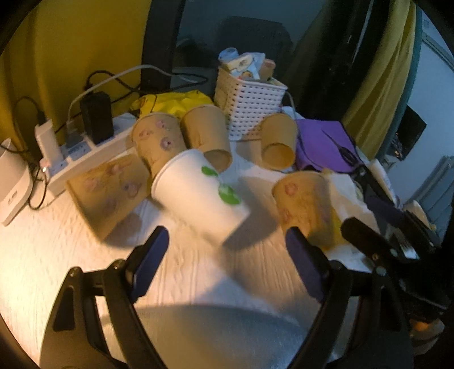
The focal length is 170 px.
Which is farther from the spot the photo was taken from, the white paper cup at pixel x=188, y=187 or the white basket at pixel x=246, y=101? the white basket
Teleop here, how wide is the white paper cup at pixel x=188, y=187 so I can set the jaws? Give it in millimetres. around 54 millimetres
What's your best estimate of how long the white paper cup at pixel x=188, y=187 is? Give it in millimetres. around 88 millimetres
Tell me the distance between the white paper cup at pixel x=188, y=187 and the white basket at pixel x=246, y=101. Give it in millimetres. around 181 millimetres
